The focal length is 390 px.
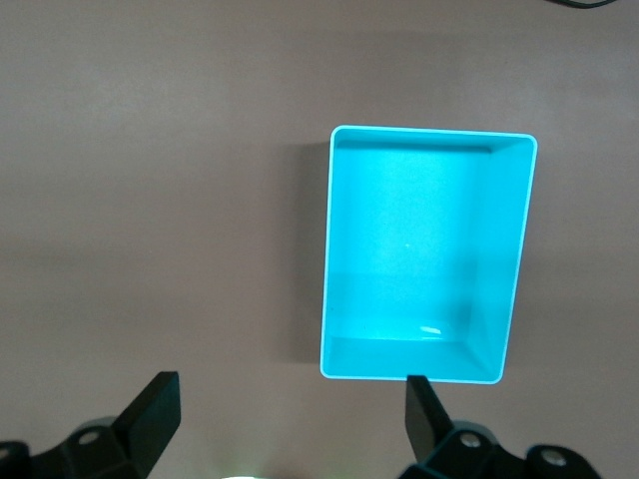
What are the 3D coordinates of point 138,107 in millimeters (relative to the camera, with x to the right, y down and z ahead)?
(-262, -191, 547)

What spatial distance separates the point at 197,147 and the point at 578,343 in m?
0.664

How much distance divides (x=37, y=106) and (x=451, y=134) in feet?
1.879

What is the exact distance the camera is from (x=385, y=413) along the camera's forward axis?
63.6 centimetres

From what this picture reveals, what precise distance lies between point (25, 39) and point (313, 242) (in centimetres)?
48.9

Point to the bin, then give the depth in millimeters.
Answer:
(424, 254), 584 millimeters

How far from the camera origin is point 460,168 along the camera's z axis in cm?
56.1

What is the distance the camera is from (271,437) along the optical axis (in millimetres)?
645

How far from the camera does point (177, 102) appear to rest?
0.546 metres

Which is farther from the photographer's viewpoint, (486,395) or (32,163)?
(486,395)

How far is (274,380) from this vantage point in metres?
0.626

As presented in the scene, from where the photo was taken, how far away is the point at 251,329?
610 mm

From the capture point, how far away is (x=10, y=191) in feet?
1.869

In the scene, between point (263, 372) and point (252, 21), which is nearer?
point (252, 21)

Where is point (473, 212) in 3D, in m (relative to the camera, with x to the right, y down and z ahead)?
(0.226, -0.043, 0.573)

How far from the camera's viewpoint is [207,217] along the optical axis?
57.7 cm

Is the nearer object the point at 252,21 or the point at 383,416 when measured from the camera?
the point at 252,21

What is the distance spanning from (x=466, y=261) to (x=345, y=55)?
348 millimetres
